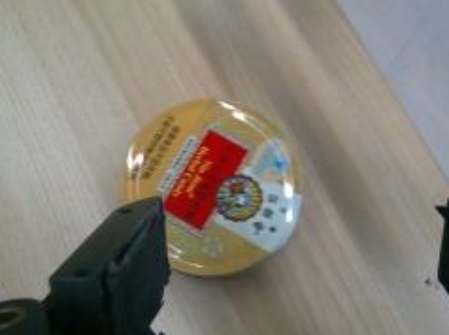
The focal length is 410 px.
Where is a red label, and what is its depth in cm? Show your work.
Position in the image: (191, 202)
Endpoints: (180, 219), (228, 140)
Size in the image = sqrt((228 - 180)**2 + (219 - 140)**2) = 92 px
True size ~ 3.5 cm
Depth = focal length * true size / size in the image = 410 * 3.5 / 92 = 15.6 cm
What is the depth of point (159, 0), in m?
0.20
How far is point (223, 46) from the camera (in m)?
0.19
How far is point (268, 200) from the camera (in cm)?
15.6
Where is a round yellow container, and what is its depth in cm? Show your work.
Position in the image: (212, 159)
Endpoints: (163, 114), (270, 253)
Size in the image = sqrt((270 - 163)**2 + (253 - 114)**2) = 175 px
True size ~ 6.8 cm
Depth = focal length * true size / size in the image = 410 * 6.8 / 175 = 15.9 cm
